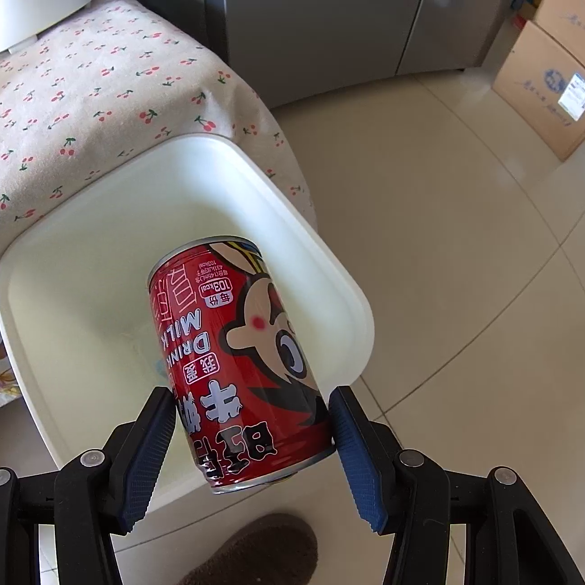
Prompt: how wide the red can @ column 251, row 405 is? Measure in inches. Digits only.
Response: 1.7

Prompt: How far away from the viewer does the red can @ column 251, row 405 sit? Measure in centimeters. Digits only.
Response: 8.8

